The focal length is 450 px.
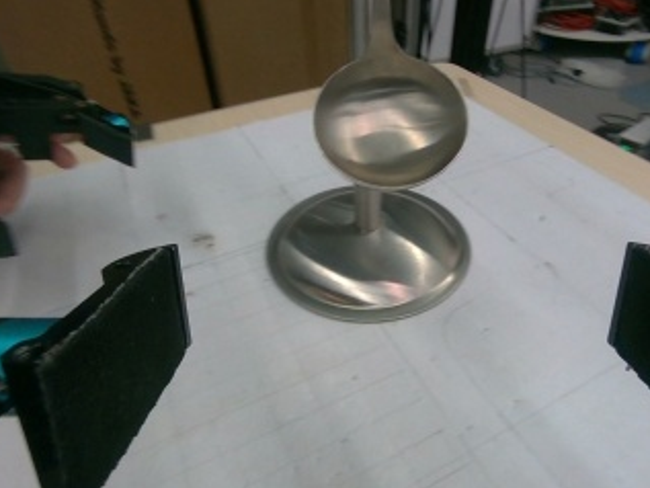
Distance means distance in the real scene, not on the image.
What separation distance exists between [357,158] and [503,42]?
2.431 m

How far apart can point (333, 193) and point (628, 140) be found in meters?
1.449

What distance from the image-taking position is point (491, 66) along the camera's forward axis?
230.6cm

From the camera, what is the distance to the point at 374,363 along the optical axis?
250mm

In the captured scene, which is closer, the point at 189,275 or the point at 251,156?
the point at 189,275

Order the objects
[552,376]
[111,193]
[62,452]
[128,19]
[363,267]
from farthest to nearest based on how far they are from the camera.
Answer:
1. [128,19]
2. [111,193]
3. [363,267]
4. [552,376]
5. [62,452]

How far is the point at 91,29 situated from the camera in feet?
5.176

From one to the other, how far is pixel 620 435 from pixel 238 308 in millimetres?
221

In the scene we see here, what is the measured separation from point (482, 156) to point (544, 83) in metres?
2.162

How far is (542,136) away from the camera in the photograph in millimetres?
466

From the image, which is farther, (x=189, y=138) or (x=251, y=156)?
(x=189, y=138)

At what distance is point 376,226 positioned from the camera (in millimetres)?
318

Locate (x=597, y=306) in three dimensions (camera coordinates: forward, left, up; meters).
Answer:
(0.267, -0.170, -0.039)

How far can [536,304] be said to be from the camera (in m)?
0.273

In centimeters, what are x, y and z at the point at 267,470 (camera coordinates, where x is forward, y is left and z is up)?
(21.1, 2.7, -10.6)

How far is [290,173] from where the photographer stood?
413 millimetres

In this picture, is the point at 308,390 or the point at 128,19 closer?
the point at 308,390

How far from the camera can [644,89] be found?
206.9 centimetres

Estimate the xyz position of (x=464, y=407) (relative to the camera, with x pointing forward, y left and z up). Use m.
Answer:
(0.225, -0.072, -0.084)

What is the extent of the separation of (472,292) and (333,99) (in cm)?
15.6

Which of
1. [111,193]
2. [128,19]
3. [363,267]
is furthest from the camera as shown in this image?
[128,19]

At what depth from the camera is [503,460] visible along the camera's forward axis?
0.668ft
